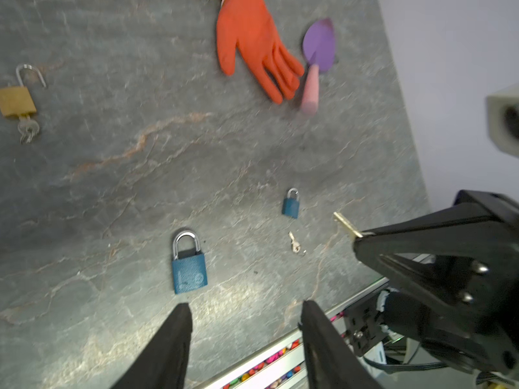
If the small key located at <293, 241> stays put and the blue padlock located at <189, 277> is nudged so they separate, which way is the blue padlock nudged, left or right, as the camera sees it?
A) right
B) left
B) left
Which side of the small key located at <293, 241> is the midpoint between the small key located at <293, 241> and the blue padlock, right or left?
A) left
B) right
A) left
